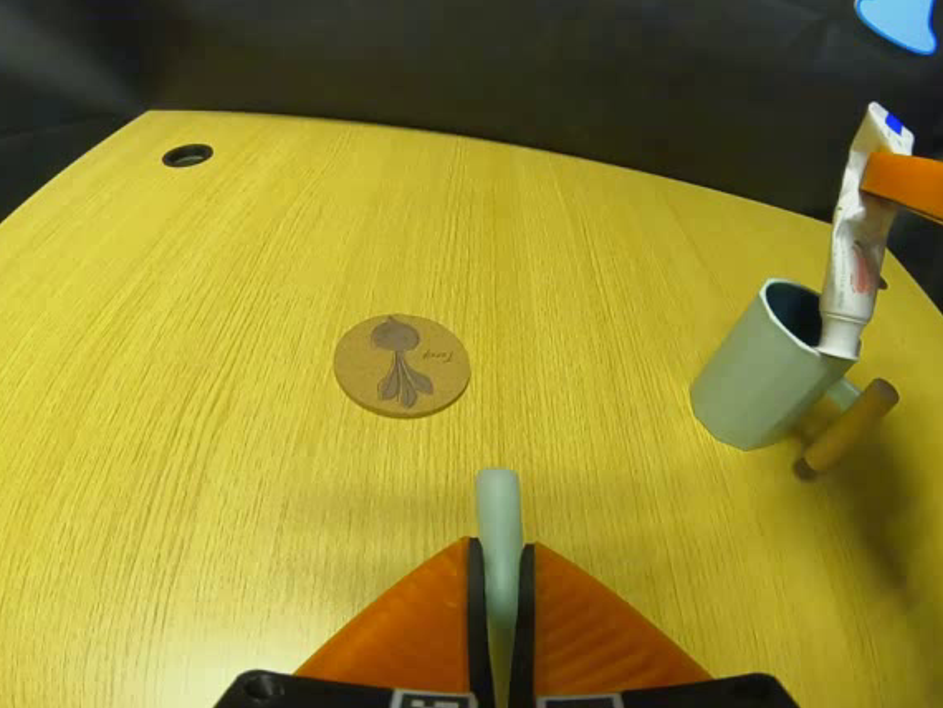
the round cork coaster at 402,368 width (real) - 3 inches
